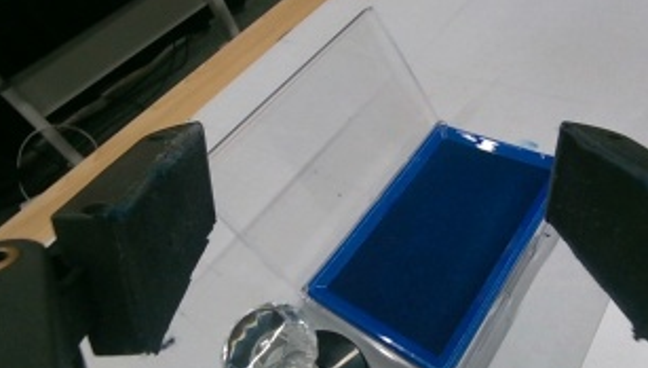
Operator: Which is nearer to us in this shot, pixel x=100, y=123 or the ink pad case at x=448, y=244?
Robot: the ink pad case at x=448, y=244
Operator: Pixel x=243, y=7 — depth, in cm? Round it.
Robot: 207 centimeters
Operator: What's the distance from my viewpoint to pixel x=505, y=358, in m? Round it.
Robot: 0.20 meters
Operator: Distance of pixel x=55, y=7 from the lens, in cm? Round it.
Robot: 148 centimeters
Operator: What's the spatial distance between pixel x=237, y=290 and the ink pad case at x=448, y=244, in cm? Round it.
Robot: 12 centimeters
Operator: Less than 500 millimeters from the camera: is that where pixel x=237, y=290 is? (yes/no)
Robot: yes
